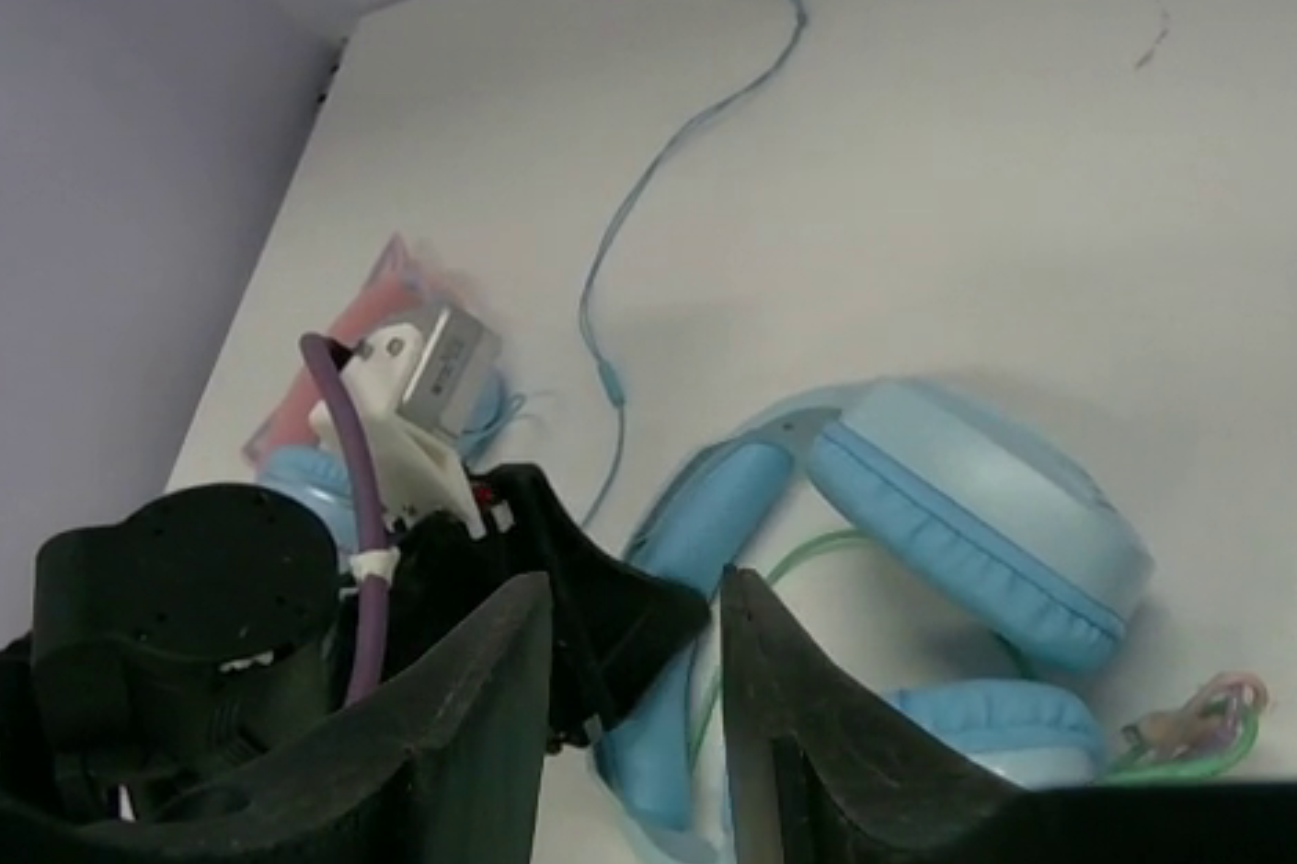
How much is the width of the big padded ear cup at (964,492) in inches? -> 2.0 in.
From this vantage point, how far off is the big padded ear cup at (964,492) in inches? -> 11.9 in.
Along whichever side is longest, how long is the big padded ear cup at (964,492) in inches? -> 3.8 in.
